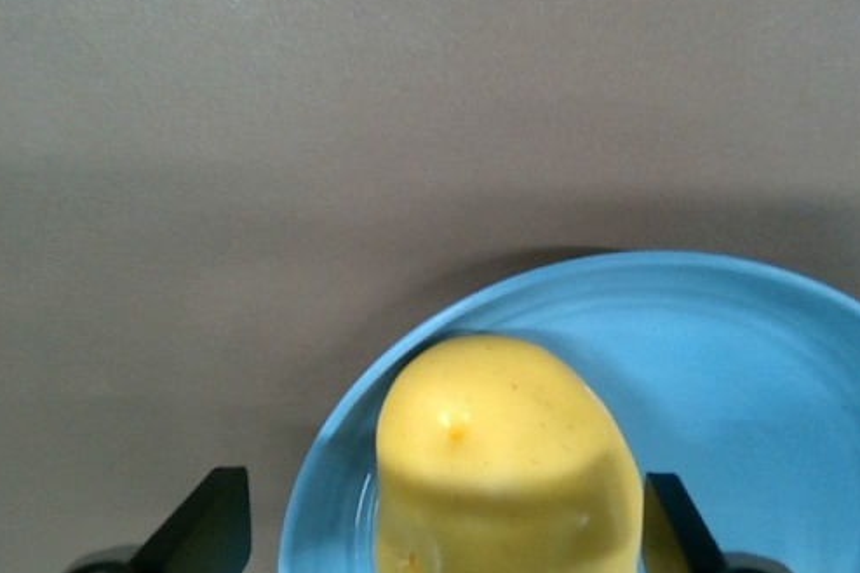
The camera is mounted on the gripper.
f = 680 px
How far sideways must you move the gripper to be aligned with the yellow potato located at x=503, y=502? (in centimetres) Tell me briefly. -> 1.2 centimeters right or so.
How far sideways must you move the gripper to be aligned with the blue plate located at x=808, y=415? (in centimetres) Tell me briefly. -> 9.9 centimeters right or so.
Question for the scene: gripper goes 6 centimeters ahead in its facing direction — is the blue plate located at x=808, y=415 still beyond it? (Y/N) -> N
vertical distance from gripper axis to the blue plate located at x=808, y=415 (gripper frame)? (in centimetres) Tell me briefly. -> Target offset 0.7 centimeters up.
